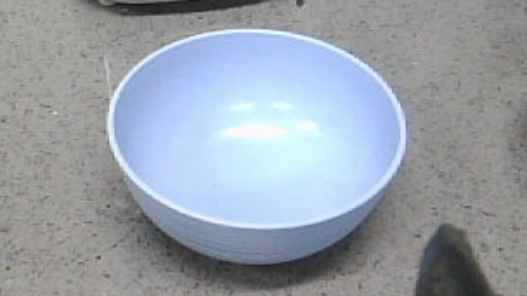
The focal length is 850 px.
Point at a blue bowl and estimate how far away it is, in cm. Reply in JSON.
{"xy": [259, 141], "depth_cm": 43.7}
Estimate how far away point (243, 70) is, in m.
0.44
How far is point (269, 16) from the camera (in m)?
0.53
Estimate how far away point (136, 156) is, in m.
0.40
